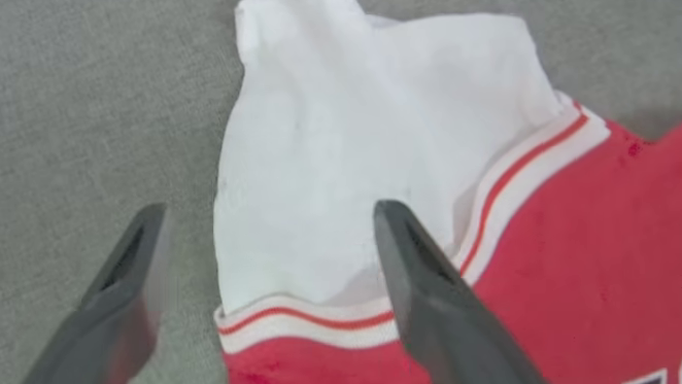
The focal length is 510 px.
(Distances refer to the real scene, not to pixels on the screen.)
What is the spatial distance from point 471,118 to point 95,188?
0.159m

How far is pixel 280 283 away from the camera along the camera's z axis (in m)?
0.202

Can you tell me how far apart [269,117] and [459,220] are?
0.287ft

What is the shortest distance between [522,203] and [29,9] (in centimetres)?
22.9

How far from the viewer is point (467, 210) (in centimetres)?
21.2

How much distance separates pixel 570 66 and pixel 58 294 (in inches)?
9.34

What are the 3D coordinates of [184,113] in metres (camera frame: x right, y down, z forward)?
(-0.067, -0.033, 0.207)

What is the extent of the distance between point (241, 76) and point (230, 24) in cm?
2.5

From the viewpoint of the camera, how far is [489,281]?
0.212 m

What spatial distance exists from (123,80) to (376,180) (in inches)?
4.57

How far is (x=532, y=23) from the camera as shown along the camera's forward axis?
0.745 feet

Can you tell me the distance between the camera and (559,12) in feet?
0.753

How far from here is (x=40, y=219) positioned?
0.196 meters

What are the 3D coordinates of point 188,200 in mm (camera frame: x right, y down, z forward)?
(-64, 4, 204)

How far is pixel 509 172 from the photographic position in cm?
21.6

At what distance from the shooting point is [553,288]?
21.5 cm

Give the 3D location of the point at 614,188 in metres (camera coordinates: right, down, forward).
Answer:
(0.110, -0.002, 0.219)

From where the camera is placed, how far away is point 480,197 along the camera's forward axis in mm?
213
